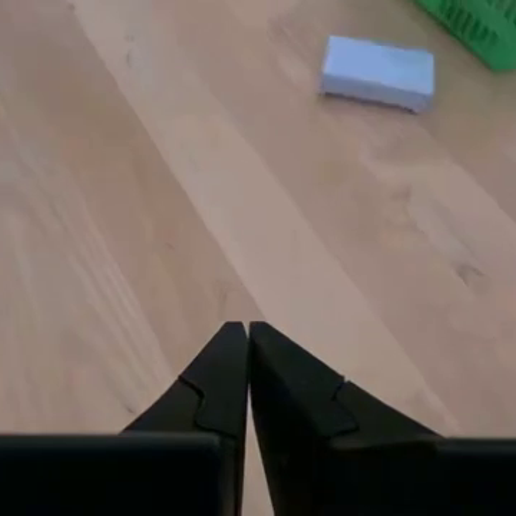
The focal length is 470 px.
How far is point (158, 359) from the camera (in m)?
0.204
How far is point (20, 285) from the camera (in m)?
0.219
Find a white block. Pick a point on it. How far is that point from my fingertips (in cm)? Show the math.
Where the fingertips would meet: at (246, 339), depth ≈ 10.9 cm
White block: at (374, 72), depth ≈ 26.1 cm
Ahead = object depth − fingertip depth = 26.1 − 10.9 = 15.2 cm
Right of the fingertips ≈ 8.7 cm
Down from the fingertips ≈ -12.5 cm
Distance = √(ahead² + right² + down²) = √(15.2² + 8.7² + (-12.5)²) = 21.5 cm
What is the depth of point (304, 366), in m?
0.080
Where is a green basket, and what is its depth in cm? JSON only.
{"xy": [510, 29], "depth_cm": 25.8}
